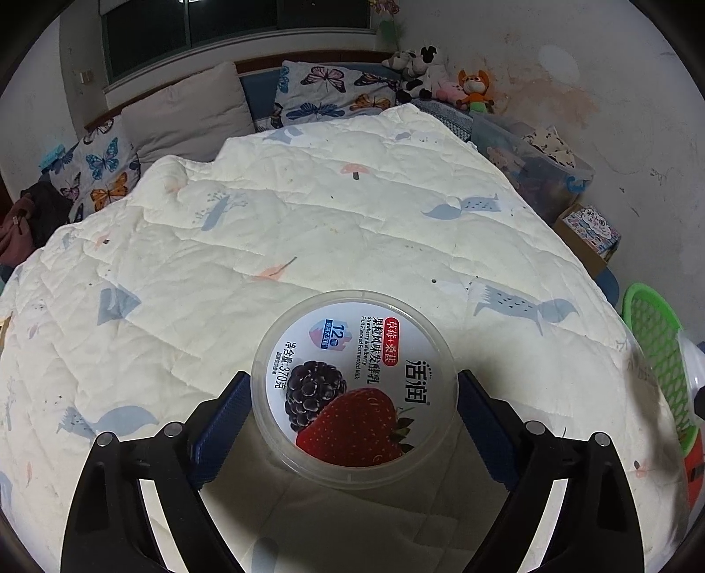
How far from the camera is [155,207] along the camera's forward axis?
0.21m

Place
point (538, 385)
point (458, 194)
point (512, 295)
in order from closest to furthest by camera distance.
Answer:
point (538, 385), point (512, 295), point (458, 194)

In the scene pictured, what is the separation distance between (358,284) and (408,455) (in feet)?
0.32

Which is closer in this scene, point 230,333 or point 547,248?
point 230,333

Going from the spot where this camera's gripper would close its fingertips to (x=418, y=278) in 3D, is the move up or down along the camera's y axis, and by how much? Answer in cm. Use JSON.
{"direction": "up", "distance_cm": 4.8}

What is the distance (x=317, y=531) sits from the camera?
0.08m

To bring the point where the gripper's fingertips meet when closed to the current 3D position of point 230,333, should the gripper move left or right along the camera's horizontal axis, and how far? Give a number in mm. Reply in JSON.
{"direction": "left", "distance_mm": 66}

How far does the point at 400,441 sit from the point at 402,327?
0.05 m

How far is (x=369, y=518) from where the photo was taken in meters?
0.09

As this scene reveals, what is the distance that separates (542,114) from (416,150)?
954mm

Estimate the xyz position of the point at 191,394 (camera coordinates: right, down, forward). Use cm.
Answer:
(-8.2, 4.8, 11.4)

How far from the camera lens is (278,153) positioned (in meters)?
0.25

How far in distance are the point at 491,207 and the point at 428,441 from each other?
21.0 centimetres

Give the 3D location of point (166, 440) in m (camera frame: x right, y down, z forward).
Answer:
(-0.057, 0.043, 0.061)

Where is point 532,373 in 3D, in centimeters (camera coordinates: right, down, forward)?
(10.1, 4.2, 12.4)

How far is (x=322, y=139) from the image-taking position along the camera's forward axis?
0.891 ft

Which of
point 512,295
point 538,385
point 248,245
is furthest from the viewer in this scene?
point 248,245

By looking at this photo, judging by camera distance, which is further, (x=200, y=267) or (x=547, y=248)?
(x=547, y=248)

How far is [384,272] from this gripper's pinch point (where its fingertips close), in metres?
0.06

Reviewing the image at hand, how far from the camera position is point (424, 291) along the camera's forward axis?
6.16 inches

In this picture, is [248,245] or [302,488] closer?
[302,488]

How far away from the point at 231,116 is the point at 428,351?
128.3 centimetres

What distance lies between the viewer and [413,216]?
20.0cm

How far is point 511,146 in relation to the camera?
643mm

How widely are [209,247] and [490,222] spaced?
22.4 centimetres

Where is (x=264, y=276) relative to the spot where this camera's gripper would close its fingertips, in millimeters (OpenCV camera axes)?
(-54, -49, 31)

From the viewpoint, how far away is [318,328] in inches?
4.66
